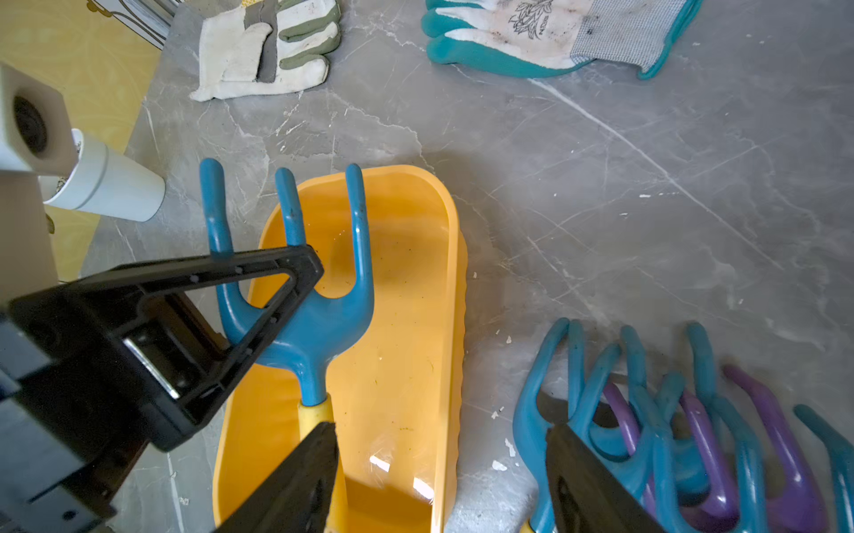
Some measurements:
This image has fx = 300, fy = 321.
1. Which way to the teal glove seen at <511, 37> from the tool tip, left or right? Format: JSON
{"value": "right"}
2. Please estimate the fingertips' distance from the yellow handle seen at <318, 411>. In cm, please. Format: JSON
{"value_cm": 9.1}
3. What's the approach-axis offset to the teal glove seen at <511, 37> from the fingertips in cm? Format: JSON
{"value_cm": 25.4}
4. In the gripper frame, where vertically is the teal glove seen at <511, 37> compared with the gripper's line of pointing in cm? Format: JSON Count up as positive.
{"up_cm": 13.8}
